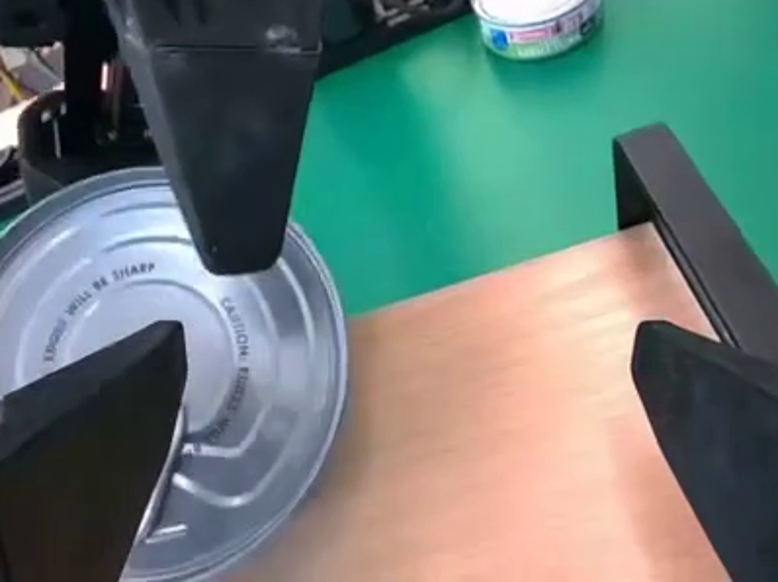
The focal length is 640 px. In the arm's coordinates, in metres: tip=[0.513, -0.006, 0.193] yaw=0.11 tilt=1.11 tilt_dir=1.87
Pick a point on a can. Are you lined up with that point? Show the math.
Can: pixel (237, 436)
Where the gripper would land if lowered vertically: (474, 447)
Gap right in the picture ≈ -0.048 m
Gap up in the picture ≈ 0.000 m
Picture right, in the arm's axes = (cos(yaw), sin(yaw)) = (cos(0.11), sin(0.11)) = (0.994, 0.110)
Picture up, in the arm's axes = (-sin(yaw), cos(yaw)) = (-0.110, 0.994)
Move = gap right × picture right + gap up × picture up = -0.048 × (0.994, 0.110) + 0.000 × (-0.110, 0.994) = (-0.048, -0.005) m
Target = tip + move = (0.513, -0.006) + (-0.048, -0.005) = (0.465, -0.011) m
Distance to move = √((-0.048)² + (-0.005)²) = 0.048 m
Lined up (within 0.02 m)? 0.048 ≥ 0.02, so no
